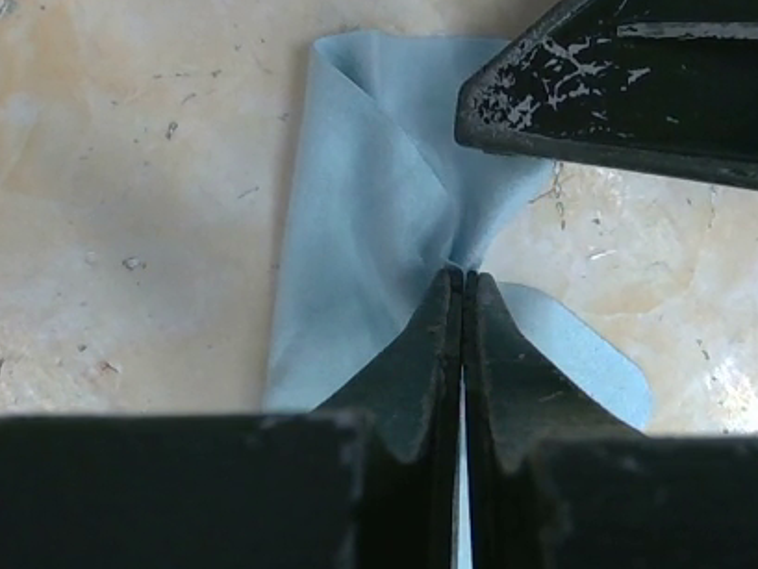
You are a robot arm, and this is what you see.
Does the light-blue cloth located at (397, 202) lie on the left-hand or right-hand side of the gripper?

Left

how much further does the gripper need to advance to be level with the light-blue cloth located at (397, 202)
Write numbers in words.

Nineteen millimetres

